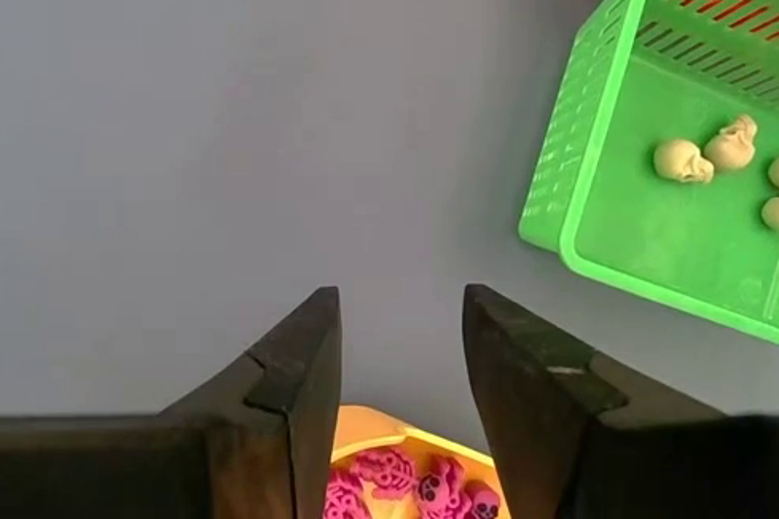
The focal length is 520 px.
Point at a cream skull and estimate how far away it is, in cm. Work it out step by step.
Position in the image: (681, 166)
Edges: (684, 140), (684, 182)
Span in pixels = 182 - 140 = 42 px
Actual span ≈ 1.6 cm
Distance = focal length · actual span / span in pixels = 520 · 1.6 / 42 = 19.8 cm
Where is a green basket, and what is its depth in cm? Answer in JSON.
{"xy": [720, 39], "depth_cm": 19.0}
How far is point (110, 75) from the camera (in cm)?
17.9
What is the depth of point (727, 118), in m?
0.22
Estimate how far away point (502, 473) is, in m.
0.09
